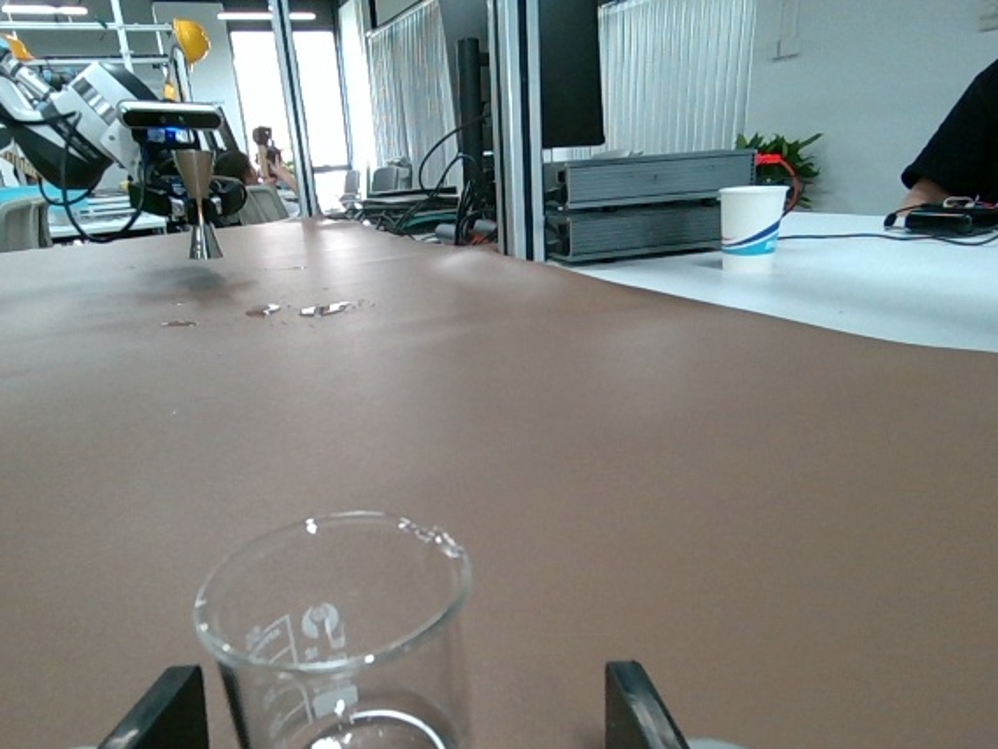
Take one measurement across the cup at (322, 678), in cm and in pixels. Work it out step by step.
Physical span ~ 6.1 cm
Edges: (223, 681), (463, 675)
Apparent span = sqrt((463 - 223)**2 + (681 - 675)**2) = 240 px
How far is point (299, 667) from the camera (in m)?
0.161
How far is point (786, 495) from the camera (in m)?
0.251
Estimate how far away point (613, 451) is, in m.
0.299
